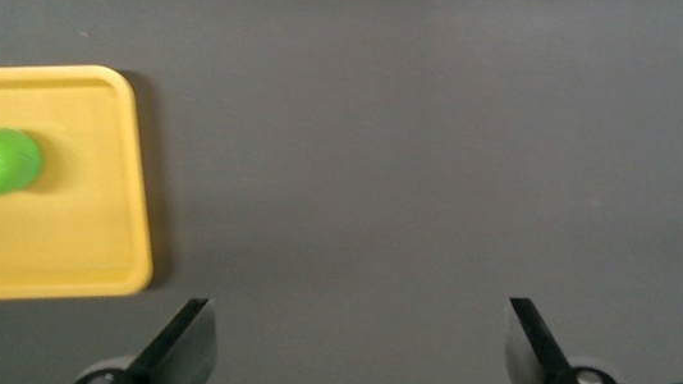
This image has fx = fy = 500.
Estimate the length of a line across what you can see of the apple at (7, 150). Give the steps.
Real size: about 7.2 cm
Endpoints: (7, 128), (7, 192)
Size in the image = 192 - 128 = 64 px
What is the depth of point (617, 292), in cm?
62.1
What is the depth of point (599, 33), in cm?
56.8
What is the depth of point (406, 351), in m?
0.626
